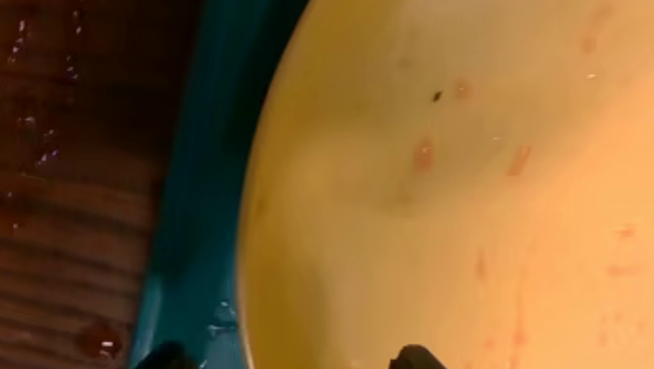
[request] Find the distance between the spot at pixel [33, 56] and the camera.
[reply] 10.9 centimeters
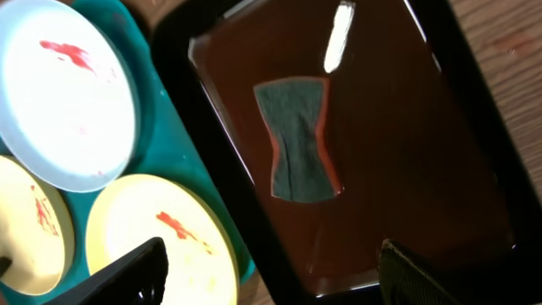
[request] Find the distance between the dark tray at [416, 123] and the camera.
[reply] 20.3 centimeters
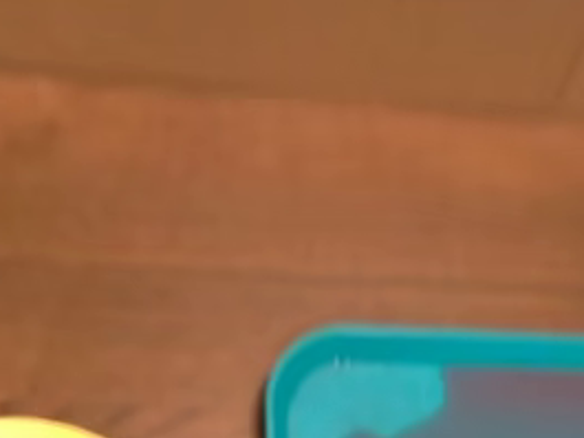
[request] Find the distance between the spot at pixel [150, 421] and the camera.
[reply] 35.8 centimeters
